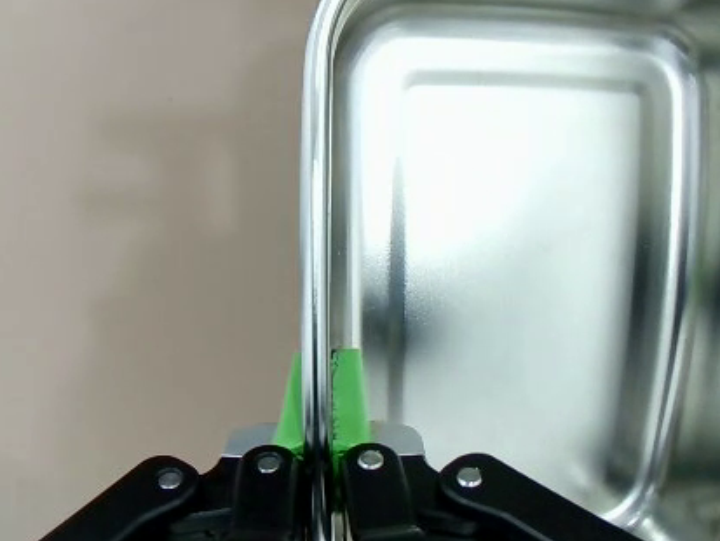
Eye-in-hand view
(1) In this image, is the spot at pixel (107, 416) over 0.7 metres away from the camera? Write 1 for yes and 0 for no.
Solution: 0
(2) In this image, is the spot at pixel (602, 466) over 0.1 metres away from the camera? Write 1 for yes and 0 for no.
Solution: 1
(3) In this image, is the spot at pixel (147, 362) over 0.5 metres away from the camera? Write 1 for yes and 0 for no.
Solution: 0
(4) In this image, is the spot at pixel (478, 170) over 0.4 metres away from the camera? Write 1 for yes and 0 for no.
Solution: 0
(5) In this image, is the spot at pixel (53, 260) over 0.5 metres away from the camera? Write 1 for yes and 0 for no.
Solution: 0
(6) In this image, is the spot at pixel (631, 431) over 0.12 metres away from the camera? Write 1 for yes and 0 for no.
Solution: 1
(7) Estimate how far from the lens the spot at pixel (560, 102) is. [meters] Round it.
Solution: 0.21 metres.
